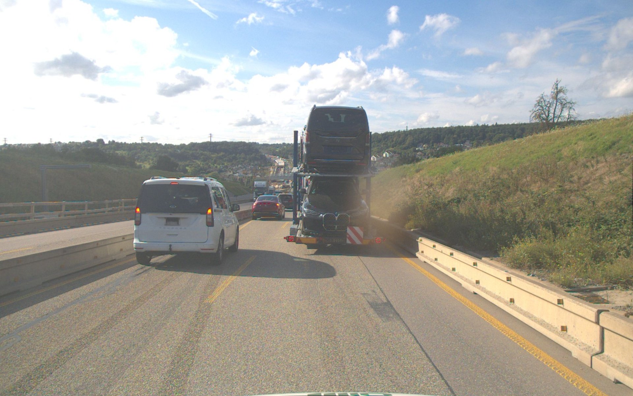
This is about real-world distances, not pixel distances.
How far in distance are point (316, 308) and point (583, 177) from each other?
20033 millimetres

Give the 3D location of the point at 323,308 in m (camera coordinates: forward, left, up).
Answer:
(7.19, -0.03, -1.47)

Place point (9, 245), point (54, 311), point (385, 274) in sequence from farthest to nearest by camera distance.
point (9, 245), point (385, 274), point (54, 311)

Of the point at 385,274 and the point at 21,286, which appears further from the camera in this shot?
the point at 385,274

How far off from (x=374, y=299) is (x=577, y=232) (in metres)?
5.39

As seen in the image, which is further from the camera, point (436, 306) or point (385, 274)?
point (385, 274)

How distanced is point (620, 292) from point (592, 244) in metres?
2.09

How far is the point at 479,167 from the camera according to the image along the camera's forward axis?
44622 mm

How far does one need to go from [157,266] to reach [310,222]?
4407 millimetres

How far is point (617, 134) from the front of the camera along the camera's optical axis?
92.8ft

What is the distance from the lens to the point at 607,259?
27.0 ft

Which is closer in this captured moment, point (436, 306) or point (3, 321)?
point (3, 321)

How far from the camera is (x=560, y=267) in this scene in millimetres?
10150

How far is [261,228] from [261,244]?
7307 mm

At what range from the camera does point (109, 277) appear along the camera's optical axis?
992cm

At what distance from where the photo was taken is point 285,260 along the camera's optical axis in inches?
502

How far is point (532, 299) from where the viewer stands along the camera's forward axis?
654 centimetres

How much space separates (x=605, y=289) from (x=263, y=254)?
7.90m

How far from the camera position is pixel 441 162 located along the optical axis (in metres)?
63.2

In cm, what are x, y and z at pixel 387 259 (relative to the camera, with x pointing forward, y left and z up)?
(1262, -155, -147)

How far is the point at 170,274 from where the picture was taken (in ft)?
33.3

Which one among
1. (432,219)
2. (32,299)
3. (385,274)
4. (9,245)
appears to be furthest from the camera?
(432,219)

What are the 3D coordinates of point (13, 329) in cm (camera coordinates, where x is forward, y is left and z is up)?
(598, 347, -144)
